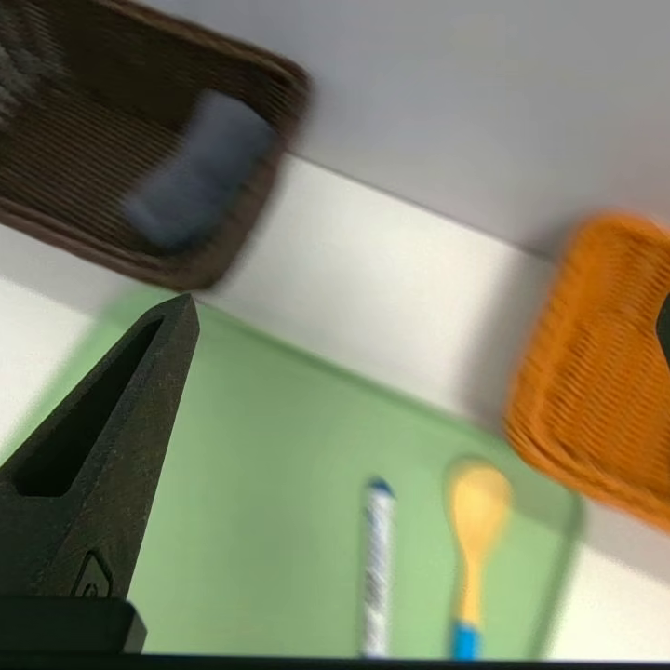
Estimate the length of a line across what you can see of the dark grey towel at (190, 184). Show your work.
Physical size ~ 12.4 cm
Edges: (149, 241), (248, 107)
Size in the image = sqrt((248 - 149)**2 + (241 - 107)**2) = 167 px
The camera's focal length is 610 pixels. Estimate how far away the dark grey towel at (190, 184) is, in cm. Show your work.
Depth = focal length * physical size / size in the image = 610 * 12.4 / 167 = 45.3 cm
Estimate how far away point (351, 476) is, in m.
0.42
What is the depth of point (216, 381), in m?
0.45
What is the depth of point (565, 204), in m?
0.45
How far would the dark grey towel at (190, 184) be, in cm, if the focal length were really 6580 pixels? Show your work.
Depth = focal length * physical size / size in the image = 6580 * 12.4 / 167 = 488.6 cm
